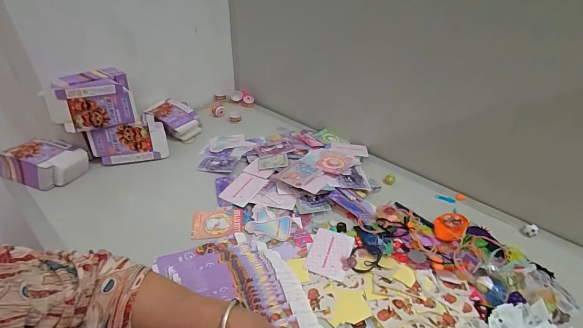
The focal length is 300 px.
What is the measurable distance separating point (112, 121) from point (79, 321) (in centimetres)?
45.2

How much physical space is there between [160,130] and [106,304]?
1.500ft

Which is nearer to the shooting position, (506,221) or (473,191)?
(506,221)

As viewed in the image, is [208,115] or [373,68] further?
[208,115]

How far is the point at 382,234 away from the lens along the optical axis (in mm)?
523

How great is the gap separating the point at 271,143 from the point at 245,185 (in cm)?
16.0

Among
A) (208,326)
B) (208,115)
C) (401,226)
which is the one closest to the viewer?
(208,326)

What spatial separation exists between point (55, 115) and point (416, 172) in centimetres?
74.1

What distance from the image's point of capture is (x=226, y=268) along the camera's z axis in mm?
414

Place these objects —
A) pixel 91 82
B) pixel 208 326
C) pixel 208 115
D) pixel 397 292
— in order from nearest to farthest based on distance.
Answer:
pixel 208 326 → pixel 397 292 → pixel 91 82 → pixel 208 115

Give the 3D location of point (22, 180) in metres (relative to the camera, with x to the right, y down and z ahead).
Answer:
(-0.529, 0.033, 0.590)

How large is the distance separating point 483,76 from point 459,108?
2.78 inches

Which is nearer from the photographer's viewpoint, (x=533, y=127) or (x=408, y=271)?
(x=408, y=271)

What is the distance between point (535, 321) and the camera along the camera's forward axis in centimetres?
40.1

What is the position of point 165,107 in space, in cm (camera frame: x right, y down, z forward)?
(-32.6, -14.6, 77.7)

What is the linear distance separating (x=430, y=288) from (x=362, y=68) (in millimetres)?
426

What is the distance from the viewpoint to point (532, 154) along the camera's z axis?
1.910 feet

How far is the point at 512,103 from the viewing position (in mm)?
550

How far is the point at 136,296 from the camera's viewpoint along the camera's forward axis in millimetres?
294

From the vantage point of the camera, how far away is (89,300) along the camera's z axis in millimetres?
288

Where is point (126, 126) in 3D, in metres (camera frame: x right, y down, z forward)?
(-0.353, -0.080, 0.642)

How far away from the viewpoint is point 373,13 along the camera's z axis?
460 mm

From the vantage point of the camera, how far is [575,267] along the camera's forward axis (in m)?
0.505
